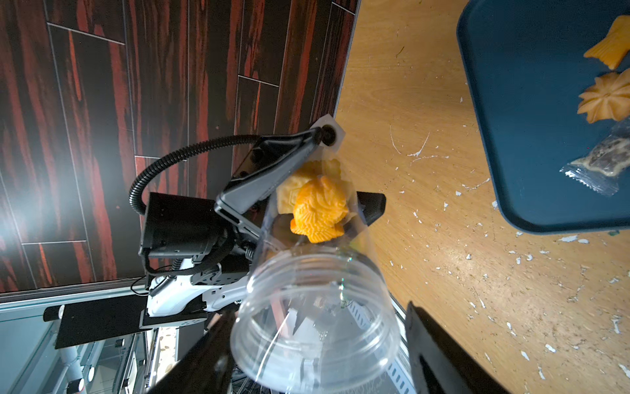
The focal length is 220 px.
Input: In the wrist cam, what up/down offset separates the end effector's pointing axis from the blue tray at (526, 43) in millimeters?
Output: up 122 mm
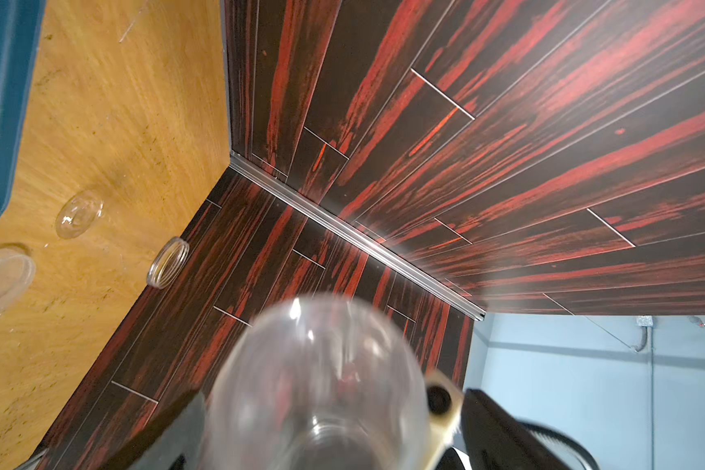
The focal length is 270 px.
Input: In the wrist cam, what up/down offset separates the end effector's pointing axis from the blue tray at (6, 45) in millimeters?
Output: up 118 mm
